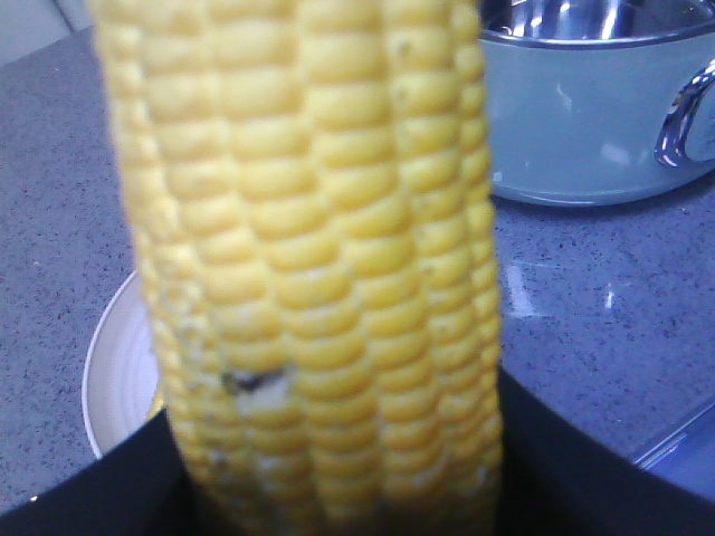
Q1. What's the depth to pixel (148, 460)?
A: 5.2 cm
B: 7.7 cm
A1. B

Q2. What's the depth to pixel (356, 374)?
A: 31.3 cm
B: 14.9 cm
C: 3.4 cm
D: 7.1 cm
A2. D

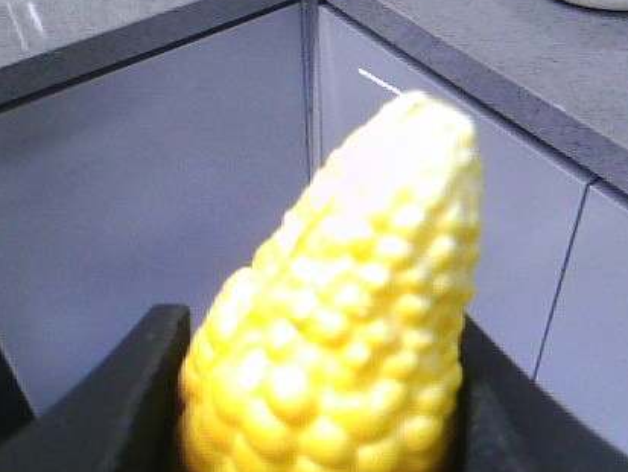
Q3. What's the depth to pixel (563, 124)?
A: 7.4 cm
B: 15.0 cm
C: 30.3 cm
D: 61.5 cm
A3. D

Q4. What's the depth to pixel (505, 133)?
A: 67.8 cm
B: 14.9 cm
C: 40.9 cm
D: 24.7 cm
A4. A

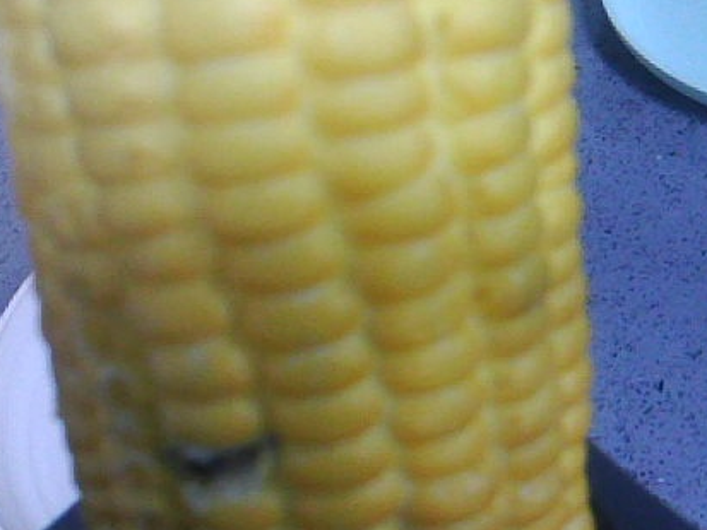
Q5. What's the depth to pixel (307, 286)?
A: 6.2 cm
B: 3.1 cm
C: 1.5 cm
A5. A

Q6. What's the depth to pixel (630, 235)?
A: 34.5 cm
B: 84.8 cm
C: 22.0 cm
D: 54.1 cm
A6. A

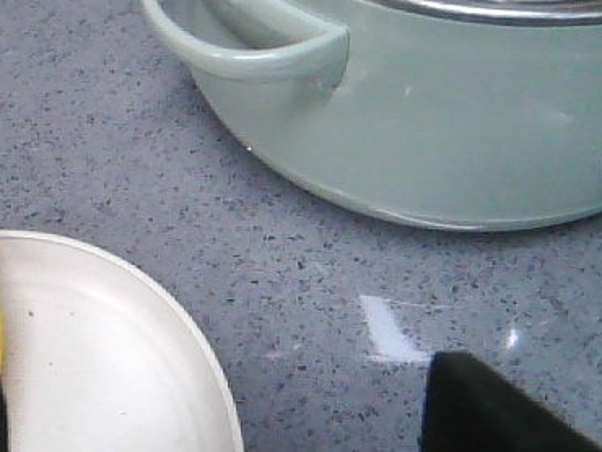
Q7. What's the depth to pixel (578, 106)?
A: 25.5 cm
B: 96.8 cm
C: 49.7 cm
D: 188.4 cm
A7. A

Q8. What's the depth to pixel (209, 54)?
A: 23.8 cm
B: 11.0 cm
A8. A

